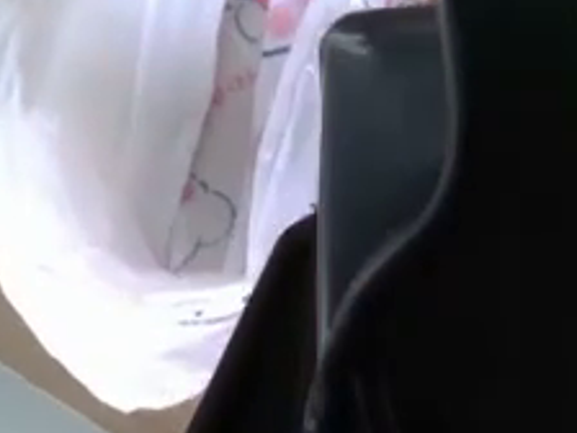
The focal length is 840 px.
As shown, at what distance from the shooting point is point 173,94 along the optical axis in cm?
50.9

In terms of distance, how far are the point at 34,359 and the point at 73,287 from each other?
9.9 cm

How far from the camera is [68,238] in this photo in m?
0.46

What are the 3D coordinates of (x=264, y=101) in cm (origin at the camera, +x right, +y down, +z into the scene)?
(-1.2, -6.4, 48.5)

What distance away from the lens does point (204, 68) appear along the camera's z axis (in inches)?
19.84

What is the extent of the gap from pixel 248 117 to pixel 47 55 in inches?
4.93

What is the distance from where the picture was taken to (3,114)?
49.2cm

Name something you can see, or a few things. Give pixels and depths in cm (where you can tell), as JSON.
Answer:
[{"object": "bag", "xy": [153, 158], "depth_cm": 51.1}, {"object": "box", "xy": [387, 112]}]

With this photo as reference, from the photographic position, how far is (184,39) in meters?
0.51

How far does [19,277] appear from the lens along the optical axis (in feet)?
1.44

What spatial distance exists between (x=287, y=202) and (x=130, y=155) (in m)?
0.16

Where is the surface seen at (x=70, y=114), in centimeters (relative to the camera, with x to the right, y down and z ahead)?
(-12.4, -5.8, 51.3)

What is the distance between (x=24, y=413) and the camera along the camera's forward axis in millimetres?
1480

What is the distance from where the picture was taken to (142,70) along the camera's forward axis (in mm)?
512
